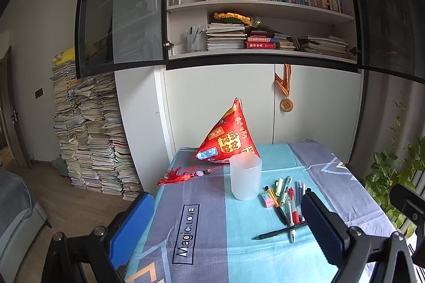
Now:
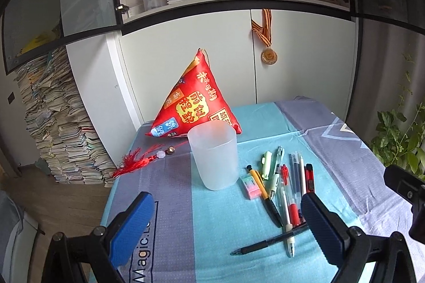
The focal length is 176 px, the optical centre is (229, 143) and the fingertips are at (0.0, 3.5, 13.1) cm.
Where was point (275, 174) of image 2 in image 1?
[284, 192]
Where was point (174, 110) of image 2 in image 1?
[216, 141]
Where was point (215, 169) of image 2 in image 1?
[244, 185]
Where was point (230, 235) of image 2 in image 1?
[252, 228]
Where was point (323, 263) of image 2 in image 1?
[315, 249]
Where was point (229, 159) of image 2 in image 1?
[254, 180]
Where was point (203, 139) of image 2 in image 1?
[238, 163]
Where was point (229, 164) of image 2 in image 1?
[254, 183]
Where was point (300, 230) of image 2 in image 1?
[299, 225]
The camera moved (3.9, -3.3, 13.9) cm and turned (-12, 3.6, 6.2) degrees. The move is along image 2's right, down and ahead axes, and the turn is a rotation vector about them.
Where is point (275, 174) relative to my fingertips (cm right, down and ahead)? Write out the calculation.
Match in image 1: (284, 192)
Lens distortion: too large to triangulate
Depth by eye ≈ 29.1 cm
Right of the camera ≈ 7.7 cm
Down from the camera ≈ 5.4 cm
From the fingertips = (right, down, depth) - fingertips = (7.7, 5.4, 29.1) - (0.0, 3.5, 13.1) = (7.7, 1.9, 16.0) cm
If I closed now, would that point be between the fingertips? no
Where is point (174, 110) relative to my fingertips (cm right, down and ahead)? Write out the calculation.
Match in image 1: (216, 141)
Lens distortion: too large to triangulate
Depth by eye ≈ 33.9 cm
Right of the camera ≈ -11.3 cm
Down from the camera ≈ -6.7 cm
From the fingertips = (right, down, depth) - fingertips = (-11.3, -6.7, 33.9) - (0.0, 3.5, 13.1) = (-11.3, -10.2, 20.8) cm
If I closed now, would that point be between the fingertips? no
